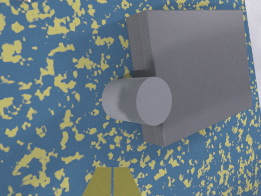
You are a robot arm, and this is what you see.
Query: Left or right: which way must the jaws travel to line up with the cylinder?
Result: right
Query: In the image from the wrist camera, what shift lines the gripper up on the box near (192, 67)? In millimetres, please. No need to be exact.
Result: right 63 mm and up 19 mm
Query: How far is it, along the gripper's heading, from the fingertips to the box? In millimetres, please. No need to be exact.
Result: 104 mm
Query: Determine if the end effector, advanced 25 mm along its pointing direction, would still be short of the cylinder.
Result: yes
